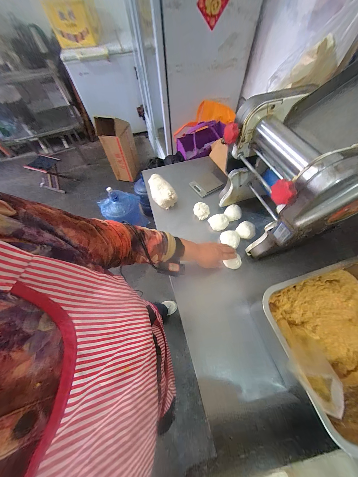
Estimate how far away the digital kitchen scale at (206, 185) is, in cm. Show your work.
Endpoints: (194, 191), (218, 178)
Real span ≈ 12.7 cm
Apparent span = √((218 - 194)² + (191 - 178)²) = 27 px
Focal length ≈ 150 px
Distance from the camera = focal length · real span / apparent span = 150 · 12.7 / 27 = 70.6 cm
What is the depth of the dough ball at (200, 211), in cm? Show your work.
Endpoints: (201, 201), (201, 221)
Real span ≈ 7.7 cm
Apparent span = 221 - 201 = 20 px
Distance from the camera = focal length · real span / apparent span = 150 · 7.7 / 20 = 57.8 cm
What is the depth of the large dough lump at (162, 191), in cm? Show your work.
Endpoints: (148, 179), (174, 205)
Real span ≈ 16.3 cm
Apparent span = √((174 - 148)² + (205 - 179)²) = 37 px
Distance from the camera = focal length · real span / apparent span = 150 · 16.3 / 37 = 66.1 cm
